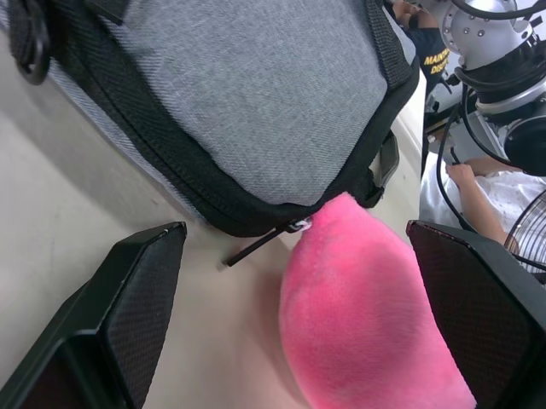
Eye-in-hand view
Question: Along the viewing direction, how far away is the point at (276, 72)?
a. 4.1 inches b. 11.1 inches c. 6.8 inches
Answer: a. 4.1 inches

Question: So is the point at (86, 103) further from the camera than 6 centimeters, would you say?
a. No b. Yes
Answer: b. Yes

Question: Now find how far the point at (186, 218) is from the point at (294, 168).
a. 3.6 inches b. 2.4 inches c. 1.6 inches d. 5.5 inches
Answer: c. 1.6 inches

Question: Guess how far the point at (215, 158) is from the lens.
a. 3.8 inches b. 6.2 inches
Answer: a. 3.8 inches

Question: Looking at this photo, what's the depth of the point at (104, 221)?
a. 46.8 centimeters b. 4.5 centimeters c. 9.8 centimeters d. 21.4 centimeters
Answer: c. 9.8 centimeters

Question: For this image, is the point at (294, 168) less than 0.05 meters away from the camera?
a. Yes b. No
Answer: b. No

